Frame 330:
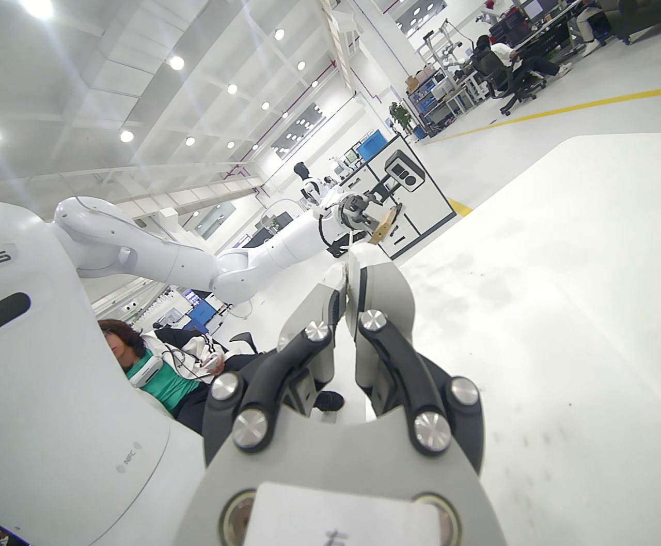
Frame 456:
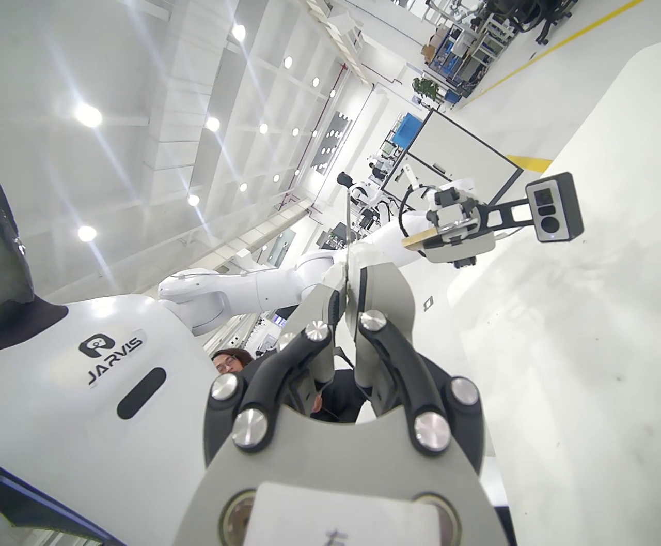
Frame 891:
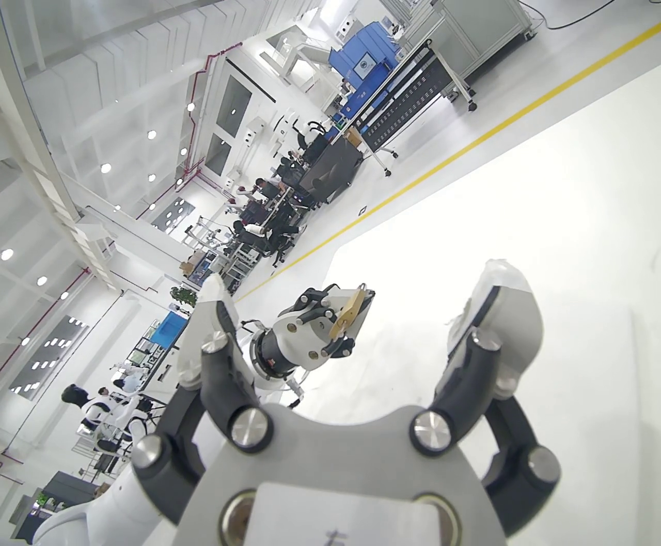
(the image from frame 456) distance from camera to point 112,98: 231.8cm.
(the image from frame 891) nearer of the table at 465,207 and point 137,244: The table at 465,207.
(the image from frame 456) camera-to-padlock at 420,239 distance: 22.2cm.
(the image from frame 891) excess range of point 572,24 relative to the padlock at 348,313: 143.7cm.
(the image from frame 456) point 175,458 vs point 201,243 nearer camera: Point 175,458.
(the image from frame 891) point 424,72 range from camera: 217.8cm.
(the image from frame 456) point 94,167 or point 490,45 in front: Point 94,167.
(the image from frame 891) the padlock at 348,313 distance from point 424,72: 273.5cm.
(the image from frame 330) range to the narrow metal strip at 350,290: 11.2cm.
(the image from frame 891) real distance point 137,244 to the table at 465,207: 520.3cm.
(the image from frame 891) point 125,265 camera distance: 504.0cm.
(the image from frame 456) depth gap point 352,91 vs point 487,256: 493.4cm.
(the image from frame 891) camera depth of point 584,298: 23.0cm.
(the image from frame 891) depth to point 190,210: 559.3cm.
